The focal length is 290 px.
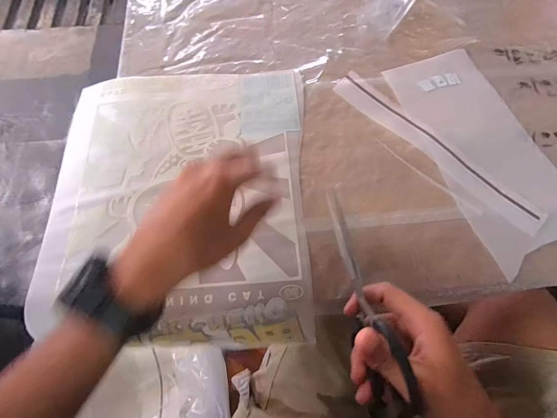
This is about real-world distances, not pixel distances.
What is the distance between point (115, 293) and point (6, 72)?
74.07 inches

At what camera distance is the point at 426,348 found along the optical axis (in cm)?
22.6

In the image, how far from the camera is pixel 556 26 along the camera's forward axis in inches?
18.24

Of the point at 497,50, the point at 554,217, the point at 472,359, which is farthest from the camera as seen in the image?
the point at 497,50

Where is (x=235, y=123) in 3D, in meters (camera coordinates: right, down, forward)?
(-0.055, -0.110, 0.376)

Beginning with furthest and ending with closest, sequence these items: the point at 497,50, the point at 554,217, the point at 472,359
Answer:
the point at 497,50
the point at 472,359
the point at 554,217

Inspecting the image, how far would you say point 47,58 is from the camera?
149.9 cm

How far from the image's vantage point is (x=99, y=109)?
1.260ft

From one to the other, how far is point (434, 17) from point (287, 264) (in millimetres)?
453

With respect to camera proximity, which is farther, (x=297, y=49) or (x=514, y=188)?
(x=297, y=49)

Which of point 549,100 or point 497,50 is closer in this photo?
point 549,100

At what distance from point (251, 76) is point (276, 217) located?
0.691ft

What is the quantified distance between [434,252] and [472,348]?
0.184 m

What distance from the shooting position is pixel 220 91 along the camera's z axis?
15.49 inches

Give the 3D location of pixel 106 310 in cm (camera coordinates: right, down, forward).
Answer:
(-10.8, 6.4, 18.6)

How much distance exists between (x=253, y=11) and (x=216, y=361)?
67.8 cm

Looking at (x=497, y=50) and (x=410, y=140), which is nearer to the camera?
(x=410, y=140)

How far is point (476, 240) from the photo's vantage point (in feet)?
1.036

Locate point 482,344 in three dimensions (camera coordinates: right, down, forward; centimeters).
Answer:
(26.8, 17.8, 38.8)

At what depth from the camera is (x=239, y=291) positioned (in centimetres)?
29.3

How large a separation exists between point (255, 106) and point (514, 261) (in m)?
0.342

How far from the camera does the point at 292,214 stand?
331 millimetres

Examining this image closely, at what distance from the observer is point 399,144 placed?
0.366 m
